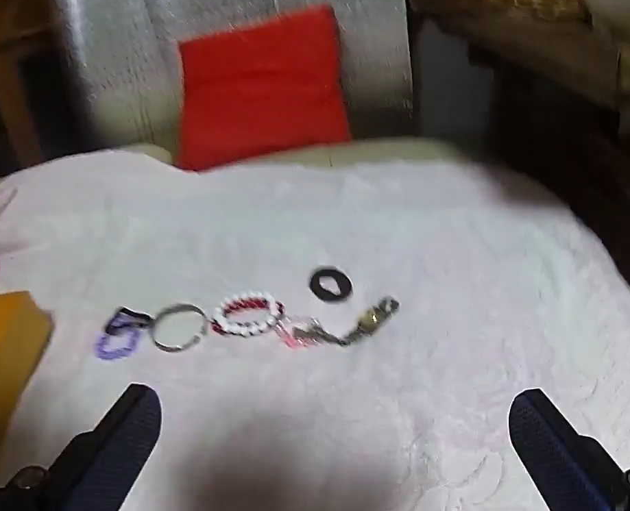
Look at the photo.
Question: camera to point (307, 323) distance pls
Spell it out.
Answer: forty-two centimetres

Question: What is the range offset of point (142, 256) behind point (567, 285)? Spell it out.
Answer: seventeen centimetres

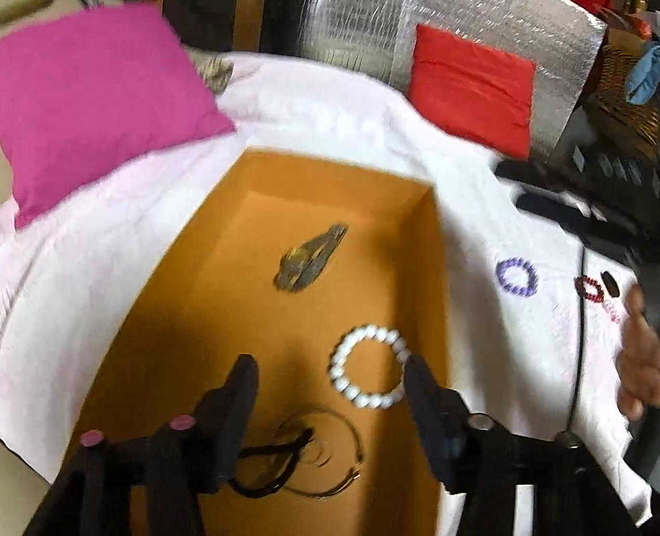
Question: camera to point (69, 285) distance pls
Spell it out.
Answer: twenty-four centimetres

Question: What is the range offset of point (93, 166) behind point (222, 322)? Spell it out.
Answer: nine centimetres

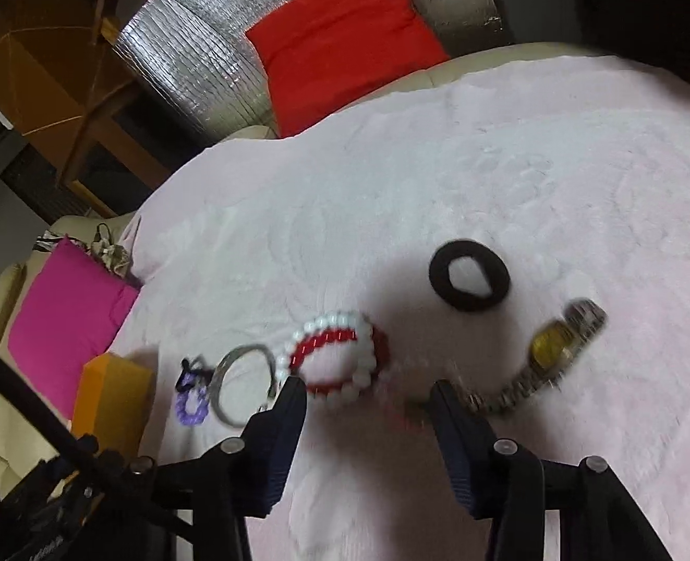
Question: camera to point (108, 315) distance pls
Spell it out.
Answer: fifty-seven centimetres

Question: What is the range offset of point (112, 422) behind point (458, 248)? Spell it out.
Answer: eight centimetres

